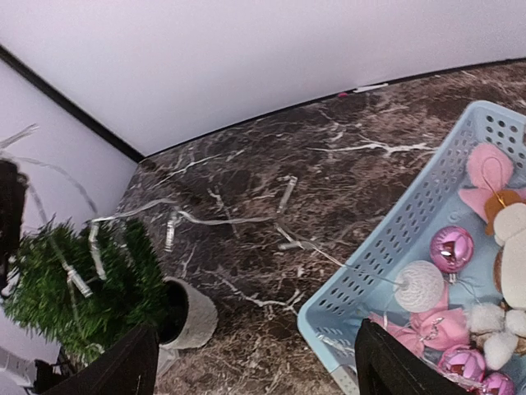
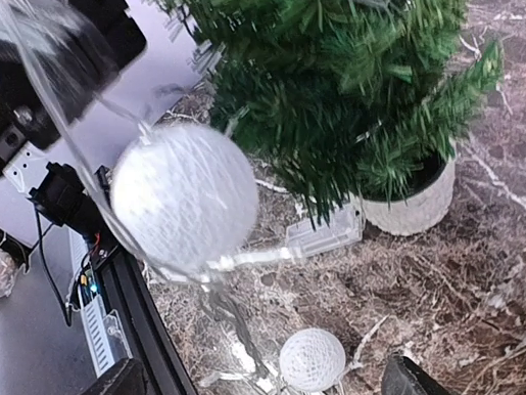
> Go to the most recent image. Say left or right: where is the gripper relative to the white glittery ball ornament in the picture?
Right
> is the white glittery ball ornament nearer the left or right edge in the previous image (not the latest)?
Right
